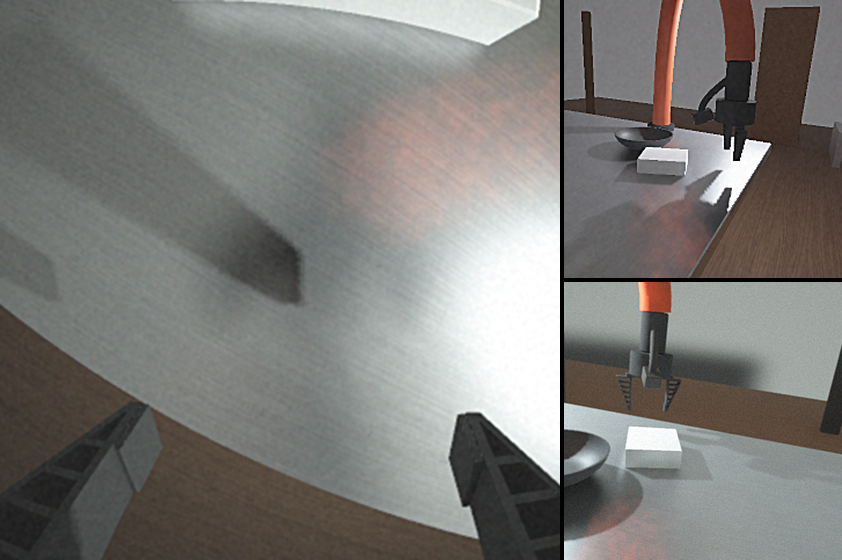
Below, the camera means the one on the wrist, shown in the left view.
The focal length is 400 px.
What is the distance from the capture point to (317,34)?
0.086 metres

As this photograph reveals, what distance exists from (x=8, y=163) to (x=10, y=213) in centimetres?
1.6

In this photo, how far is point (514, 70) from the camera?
80 millimetres

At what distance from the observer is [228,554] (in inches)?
45.92

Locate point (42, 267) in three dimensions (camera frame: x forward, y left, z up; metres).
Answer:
(0.120, 0.080, 0.004)

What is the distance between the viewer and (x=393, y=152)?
9.3 cm

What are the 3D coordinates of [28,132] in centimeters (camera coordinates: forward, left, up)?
(10.5, 8.1, 4.5)

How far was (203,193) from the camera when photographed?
0.104 meters

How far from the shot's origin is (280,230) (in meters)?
0.104

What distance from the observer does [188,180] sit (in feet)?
0.339

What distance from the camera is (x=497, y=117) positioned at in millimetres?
85

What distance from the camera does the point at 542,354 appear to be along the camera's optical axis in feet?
0.346

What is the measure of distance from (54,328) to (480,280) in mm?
138

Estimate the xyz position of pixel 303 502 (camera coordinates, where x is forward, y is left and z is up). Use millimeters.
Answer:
(1007, -47, -617)
